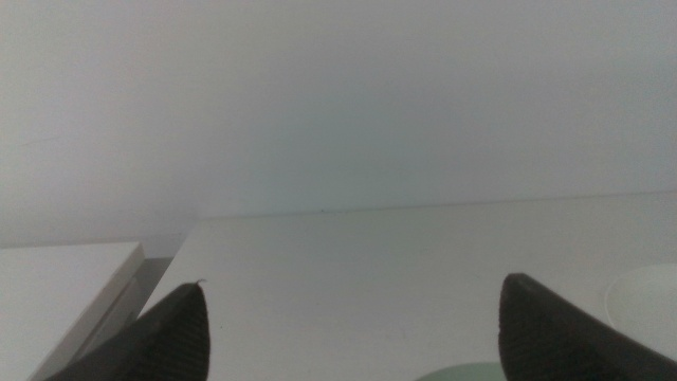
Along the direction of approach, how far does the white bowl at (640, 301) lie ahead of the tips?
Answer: roughly 25.5 cm
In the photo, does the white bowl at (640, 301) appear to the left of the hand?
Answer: nope
